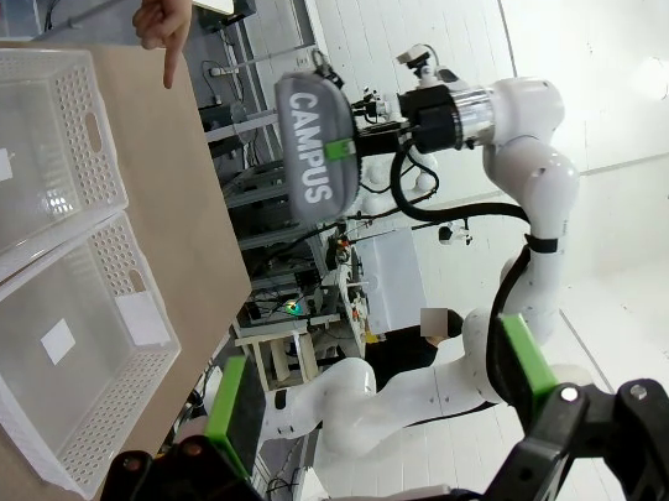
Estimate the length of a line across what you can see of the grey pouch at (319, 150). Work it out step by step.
True span ≈ 19.8 cm
Edges: (310, 73), (328, 219)
Span in pixels = √((328 − 310)² + (219 − 73)²) = 147 px
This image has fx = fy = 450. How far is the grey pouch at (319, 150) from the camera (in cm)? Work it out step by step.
Depth = focal length × true span / span in pixels = 450 × 19.8 / 147 = 60.6 cm
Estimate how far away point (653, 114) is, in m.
3.549
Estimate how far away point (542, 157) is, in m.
0.575
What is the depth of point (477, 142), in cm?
62.9
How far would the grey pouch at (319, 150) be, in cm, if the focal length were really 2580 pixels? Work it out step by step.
Depth = focal length × true span / span in pixels = 2580 × 19.8 / 147 = 347.5 cm
